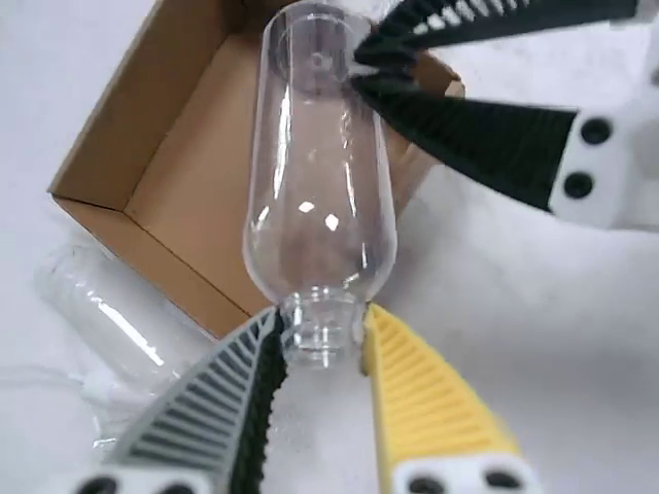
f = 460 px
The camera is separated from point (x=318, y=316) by 11.1 cm.
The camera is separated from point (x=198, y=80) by 29.8 cm.
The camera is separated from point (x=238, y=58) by 29.5 cm.
